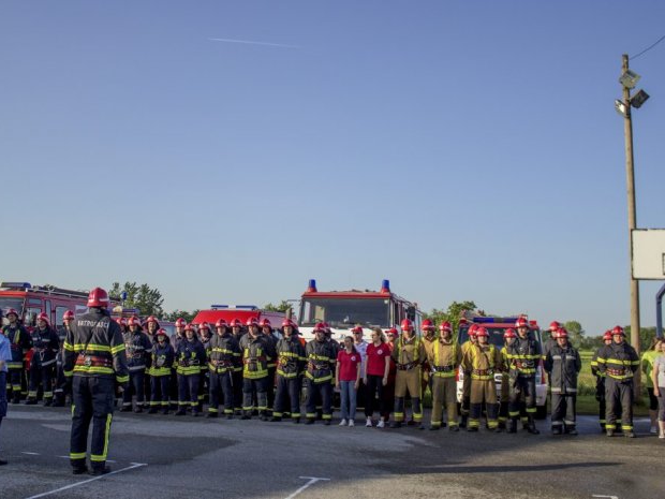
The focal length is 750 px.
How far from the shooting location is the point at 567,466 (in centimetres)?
1011

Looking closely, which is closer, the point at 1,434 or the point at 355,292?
the point at 1,434

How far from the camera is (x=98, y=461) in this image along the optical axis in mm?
8380

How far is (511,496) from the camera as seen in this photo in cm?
812

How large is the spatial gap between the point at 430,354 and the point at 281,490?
7.08 m

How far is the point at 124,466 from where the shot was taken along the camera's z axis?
9.03 metres

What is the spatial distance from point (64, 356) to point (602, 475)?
10.2 meters

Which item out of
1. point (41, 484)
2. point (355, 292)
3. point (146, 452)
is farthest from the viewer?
point (355, 292)

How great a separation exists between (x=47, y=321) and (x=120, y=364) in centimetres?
904

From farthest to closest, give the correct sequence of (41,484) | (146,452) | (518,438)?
1. (518,438)
2. (146,452)
3. (41,484)

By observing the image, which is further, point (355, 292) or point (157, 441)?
point (355, 292)

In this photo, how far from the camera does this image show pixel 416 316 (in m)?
20.1

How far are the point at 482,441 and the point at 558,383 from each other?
215 centimetres

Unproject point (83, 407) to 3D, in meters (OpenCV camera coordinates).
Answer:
(-2.84, 1.80, 8.47)

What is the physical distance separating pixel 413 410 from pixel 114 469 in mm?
6997

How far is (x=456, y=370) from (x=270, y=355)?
3.81 m

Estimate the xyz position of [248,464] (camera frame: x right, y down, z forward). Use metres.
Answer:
(-1.06, 2.70, 9.44)

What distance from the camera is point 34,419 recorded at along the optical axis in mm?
13610

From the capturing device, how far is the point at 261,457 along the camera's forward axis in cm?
998

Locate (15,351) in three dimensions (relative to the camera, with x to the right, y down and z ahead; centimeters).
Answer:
(-693, 223, 1621)

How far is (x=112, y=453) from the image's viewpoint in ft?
32.6

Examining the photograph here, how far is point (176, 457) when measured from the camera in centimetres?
977

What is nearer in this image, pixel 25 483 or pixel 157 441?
pixel 25 483
